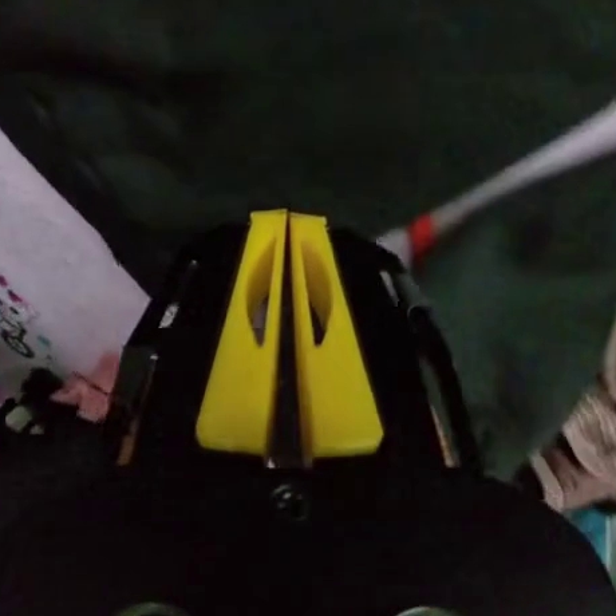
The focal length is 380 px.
I need the actual distance from point (343, 139) to point (222, 122), not the on-screen one. Use millimetres. Tell me briefly. Straight-line distance, point (343, 139) to point (222, 122): 62 mm.
How far are point (533, 301) and point (564, 332) from each other in millimetres? Answer in a sentence. A straight line from point (533, 301) to point (564, 332) would be 38 mm long.
Please tell me the depth of point (552, 178) as seen from the camera. Use millimetres. Answer in a sentence. The distance from the camera to point (552, 178) is 181 mm.
Estimate how far from the lens point (564, 332) is. Use millimetres. Answer in a sentence. The depth at point (564, 332) is 228 mm.
Do you think point (222, 122) or point (583, 272) is closer to the camera? Answer in a sentence. Depth-wise, of point (222, 122) and point (583, 272), the nearer is point (222, 122).
Checking: how far is point (51, 106) from my camera right now in millimetres? Answer in a sentence. The z-distance from the camera to point (51, 106) is 166 mm.
How much more depth does point (533, 301) have than point (343, 139) in millimetres? Answer in a sentence. Measured from the camera, point (533, 301) sits behind point (343, 139) by 51 mm.
